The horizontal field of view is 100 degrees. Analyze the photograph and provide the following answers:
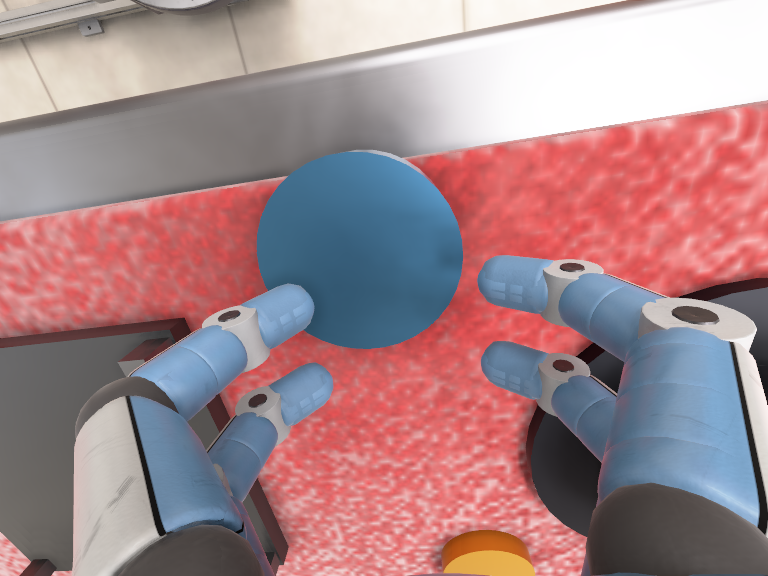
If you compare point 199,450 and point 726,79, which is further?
point 726,79

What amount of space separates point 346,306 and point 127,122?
149 mm

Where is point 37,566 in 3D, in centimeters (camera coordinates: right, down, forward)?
(-31.2, 25.1, 29.2)

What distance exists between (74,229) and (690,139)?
31.3cm

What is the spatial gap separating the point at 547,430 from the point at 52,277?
0.317 m

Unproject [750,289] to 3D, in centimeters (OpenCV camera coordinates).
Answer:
(18.5, 0.1, 16.4)

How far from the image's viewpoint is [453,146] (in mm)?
165

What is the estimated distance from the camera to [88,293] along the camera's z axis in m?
0.196

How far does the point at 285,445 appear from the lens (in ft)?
0.793

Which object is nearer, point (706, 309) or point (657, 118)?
point (706, 309)

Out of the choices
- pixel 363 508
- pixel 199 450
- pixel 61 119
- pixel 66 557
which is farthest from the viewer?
pixel 66 557

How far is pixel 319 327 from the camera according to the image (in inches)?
6.16

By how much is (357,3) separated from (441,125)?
93.5 centimetres

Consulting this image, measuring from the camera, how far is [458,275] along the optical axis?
0.142m

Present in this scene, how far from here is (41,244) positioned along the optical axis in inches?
7.24

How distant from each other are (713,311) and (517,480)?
228mm

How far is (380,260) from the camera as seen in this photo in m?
0.141

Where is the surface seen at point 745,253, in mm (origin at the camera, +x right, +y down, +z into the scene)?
(186, -18, 167)

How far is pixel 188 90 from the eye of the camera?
162 mm

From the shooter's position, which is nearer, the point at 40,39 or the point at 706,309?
the point at 706,309

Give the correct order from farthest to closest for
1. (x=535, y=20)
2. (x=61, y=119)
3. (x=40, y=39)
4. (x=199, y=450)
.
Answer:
(x=40, y=39) > (x=61, y=119) > (x=535, y=20) > (x=199, y=450)

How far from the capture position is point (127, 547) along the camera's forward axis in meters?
0.039

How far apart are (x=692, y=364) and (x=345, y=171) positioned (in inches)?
4.49
